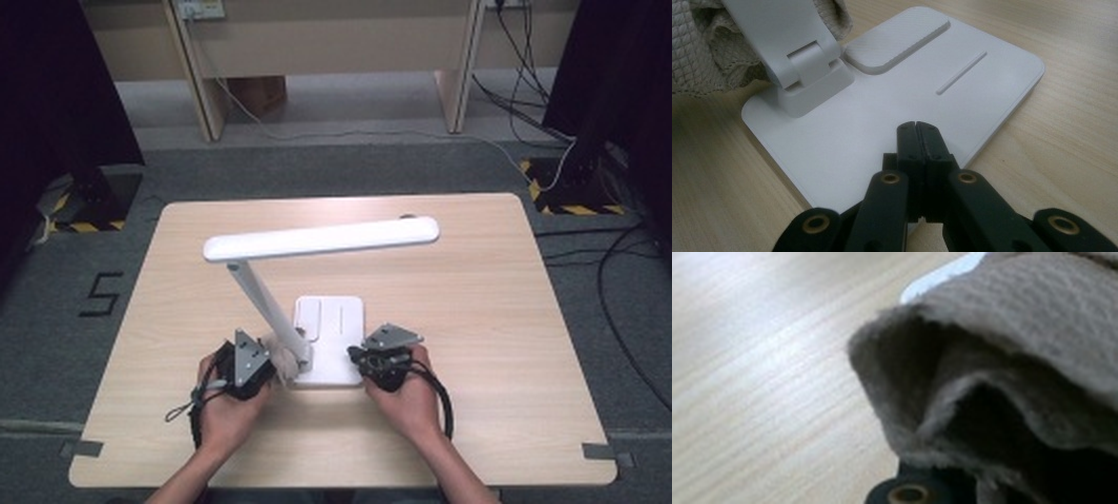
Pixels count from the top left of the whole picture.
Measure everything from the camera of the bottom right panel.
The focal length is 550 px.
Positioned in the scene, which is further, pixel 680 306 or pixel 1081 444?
pixel 680 306

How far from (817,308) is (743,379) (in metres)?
0.05

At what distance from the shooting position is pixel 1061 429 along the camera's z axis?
6.8 centimetres

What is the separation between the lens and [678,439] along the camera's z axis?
22.9cm

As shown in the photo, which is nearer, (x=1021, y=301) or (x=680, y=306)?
(x=1021, y=301)

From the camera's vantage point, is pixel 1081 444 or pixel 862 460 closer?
pixel 1081 444

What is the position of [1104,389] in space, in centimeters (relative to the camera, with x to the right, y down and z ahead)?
(2.5, 0.1, 6.4)

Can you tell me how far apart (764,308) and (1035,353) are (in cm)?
23.2

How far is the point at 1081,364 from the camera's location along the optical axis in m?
0.07

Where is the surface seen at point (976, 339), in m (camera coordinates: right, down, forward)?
(0.011, -0.005, 0.073)

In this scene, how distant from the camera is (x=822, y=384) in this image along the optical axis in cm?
22.5

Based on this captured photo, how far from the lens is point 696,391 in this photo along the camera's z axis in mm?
248

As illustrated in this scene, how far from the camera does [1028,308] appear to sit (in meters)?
0.07

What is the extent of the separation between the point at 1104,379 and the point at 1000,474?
0.02m

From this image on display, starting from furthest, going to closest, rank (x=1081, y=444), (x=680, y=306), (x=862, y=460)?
(x=680, y=306)
(x=862, y=460)
(x=1081, y=444)

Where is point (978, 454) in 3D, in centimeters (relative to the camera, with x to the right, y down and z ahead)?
(1.1, 1.0, 7.3)

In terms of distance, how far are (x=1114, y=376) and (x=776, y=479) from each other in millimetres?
152

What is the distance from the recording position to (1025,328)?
0.219 feet

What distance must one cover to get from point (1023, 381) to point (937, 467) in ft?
0.06

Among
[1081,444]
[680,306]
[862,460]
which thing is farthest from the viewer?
[680,306]

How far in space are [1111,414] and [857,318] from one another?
19.0 centimetres

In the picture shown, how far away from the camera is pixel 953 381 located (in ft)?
0.24

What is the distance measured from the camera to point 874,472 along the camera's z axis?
0.601 feet
